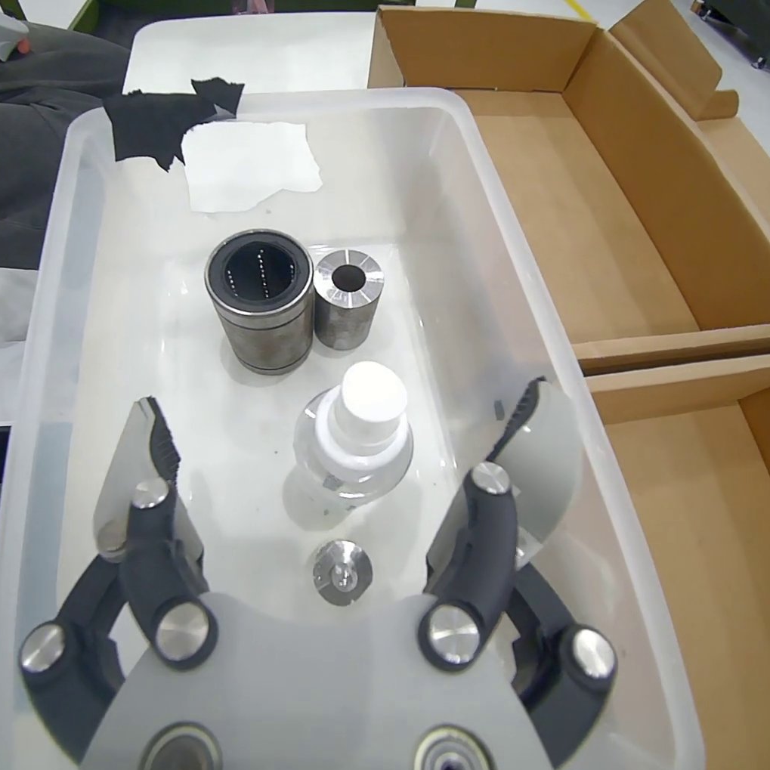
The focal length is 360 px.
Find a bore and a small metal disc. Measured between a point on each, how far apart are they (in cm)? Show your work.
Bore: pixel (349, 277), depth ≈ 19.9 cm
Small metal disc: pixel (341, 572), depth ≈ 18.1 cm
Gap across the image ≈ 15.4 cm
Depth gap = 19.9 - 18.1 = 1.8 cm
Distance = sqrt(gap across the image^2 + depth gap^2) = sqrt(15.4^2 + 1.8^2) = 15.5 cm
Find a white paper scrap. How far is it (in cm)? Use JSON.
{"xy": [252, 162], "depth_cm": 19.8}
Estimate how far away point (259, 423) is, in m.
0.22
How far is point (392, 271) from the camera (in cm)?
25.8
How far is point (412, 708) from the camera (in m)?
0.05
